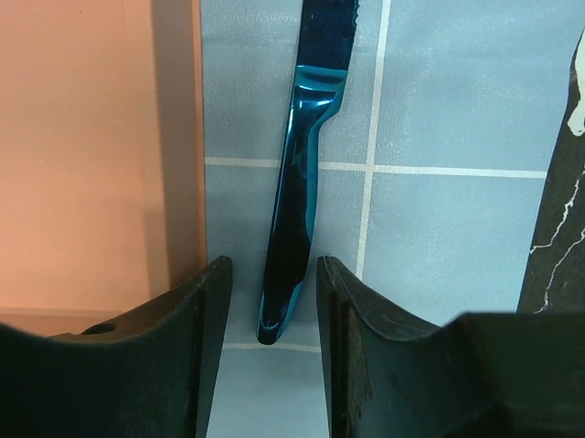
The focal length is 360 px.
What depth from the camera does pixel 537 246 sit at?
0.512 ft

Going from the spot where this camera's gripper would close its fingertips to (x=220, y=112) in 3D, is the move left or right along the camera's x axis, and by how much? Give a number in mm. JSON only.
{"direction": "left", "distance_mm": 20}

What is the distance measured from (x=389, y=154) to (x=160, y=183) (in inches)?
3.43

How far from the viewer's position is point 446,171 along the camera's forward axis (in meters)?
0.146

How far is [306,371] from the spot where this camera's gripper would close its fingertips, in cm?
5.9

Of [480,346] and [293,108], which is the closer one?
[480,346]

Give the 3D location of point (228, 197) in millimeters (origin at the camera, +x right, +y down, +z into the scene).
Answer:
(-26, -10, 145)

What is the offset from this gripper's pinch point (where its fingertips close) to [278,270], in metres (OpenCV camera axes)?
(0.002, 0.003, 0.001)

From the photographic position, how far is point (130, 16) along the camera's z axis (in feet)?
0.316

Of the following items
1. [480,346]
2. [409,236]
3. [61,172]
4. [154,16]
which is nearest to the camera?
[480,346]

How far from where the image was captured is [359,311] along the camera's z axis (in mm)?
85

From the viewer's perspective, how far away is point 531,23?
132 millimetres

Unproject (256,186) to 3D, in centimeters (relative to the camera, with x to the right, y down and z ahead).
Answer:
(-1.5, -1.4, 14.5)

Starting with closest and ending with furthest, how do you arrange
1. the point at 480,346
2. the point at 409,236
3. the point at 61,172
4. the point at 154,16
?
the point at 480,346 → the point at 154,16 → the point at 61,172 → the point at 409,236

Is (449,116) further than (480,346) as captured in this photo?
Yes

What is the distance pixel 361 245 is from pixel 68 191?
0.117 m

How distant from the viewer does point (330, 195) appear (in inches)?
5.78

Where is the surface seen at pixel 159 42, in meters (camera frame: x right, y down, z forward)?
(-0.038, -0.052, 0.102)

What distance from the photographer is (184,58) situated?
0.393 ft

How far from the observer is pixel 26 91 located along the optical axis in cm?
12.1

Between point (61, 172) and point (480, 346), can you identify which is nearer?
point (480, 346)

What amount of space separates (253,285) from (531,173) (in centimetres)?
12.5

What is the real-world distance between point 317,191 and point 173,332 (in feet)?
0.287

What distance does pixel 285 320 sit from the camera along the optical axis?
158mm

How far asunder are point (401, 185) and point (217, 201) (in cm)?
7.5

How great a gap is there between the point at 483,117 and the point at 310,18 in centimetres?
7.7

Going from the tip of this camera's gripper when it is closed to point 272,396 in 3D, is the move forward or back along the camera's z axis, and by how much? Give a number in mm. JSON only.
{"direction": "forward", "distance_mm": 22}
